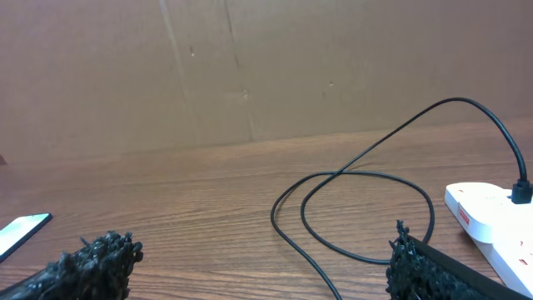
the connector lateral offset from jaws (centimeters; use signs: + is right) = 24.5
the connector forward distance from tips along the gripper's pointing direction (centimeters) = 14.7
